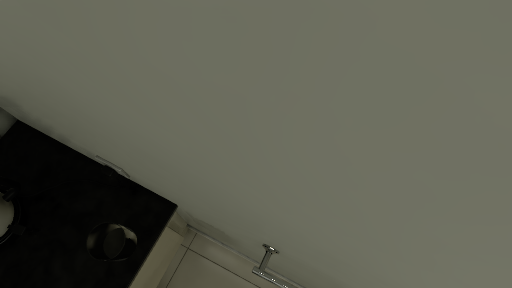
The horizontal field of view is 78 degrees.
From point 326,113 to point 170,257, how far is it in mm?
1560

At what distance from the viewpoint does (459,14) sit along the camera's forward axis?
9.0cm

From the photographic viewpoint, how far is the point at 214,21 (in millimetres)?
143

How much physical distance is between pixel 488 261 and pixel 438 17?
220 mm

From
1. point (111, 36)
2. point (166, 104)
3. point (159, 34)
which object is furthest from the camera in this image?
point (166, 104)

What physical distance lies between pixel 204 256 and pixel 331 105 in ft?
5.71

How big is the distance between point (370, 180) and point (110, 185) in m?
0.96

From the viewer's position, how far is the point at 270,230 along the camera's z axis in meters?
0.58

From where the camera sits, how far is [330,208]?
0.983 feet

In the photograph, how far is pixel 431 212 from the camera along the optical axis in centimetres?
20.6

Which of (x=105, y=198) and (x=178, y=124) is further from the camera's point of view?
(x=105, y=198)

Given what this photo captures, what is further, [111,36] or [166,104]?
[166,104]

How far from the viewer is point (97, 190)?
3.268ft

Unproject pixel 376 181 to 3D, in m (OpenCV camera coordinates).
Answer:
(0.079, 0.024, 0.205)

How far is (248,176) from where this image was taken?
0.34 meters

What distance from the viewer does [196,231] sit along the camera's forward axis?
1698 millimetres

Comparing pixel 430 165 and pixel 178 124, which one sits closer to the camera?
pixel 430 165

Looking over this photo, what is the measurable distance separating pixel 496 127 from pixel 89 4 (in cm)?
21.2

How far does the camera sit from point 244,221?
637 millimetres

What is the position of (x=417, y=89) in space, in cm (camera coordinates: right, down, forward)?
(6.2, -2.1, 12.1)

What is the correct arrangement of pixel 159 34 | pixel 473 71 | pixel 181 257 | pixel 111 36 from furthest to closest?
1. pixel 181 257
2. pixel 111 36
3. pixel 159 34
4. pixel 473 71

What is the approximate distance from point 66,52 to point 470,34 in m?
0.29

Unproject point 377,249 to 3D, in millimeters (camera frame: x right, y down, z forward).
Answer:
(134, 116, 347)
